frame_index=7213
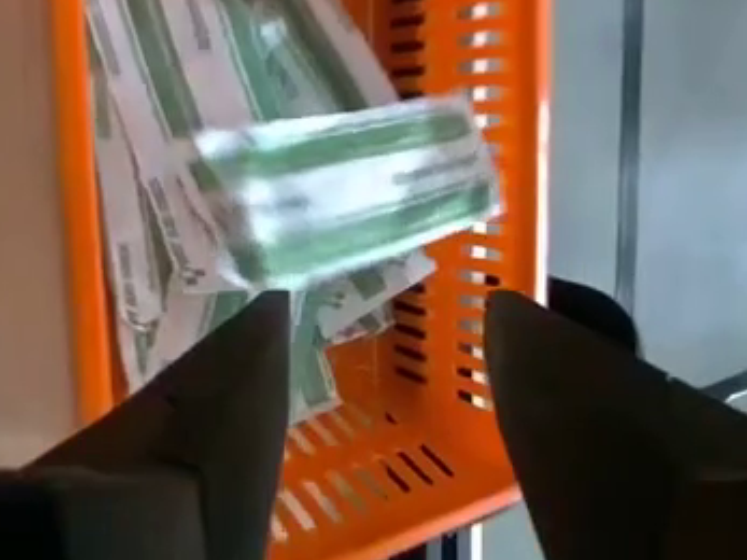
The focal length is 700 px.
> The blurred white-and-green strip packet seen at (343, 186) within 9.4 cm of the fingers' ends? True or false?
true
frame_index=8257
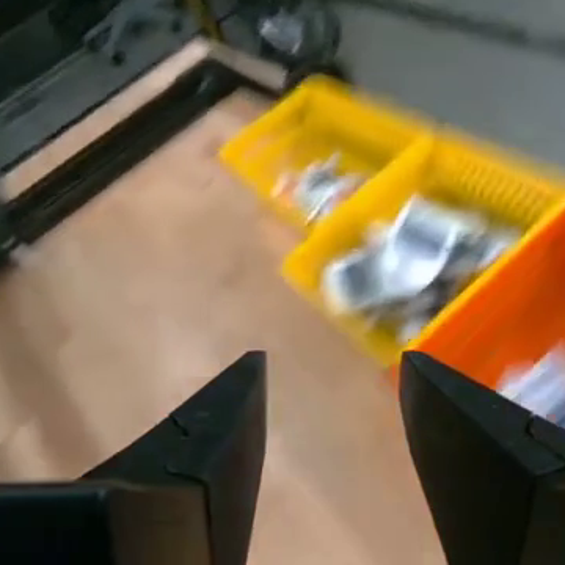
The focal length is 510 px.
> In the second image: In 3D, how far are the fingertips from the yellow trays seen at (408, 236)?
roughly 23.1 cm
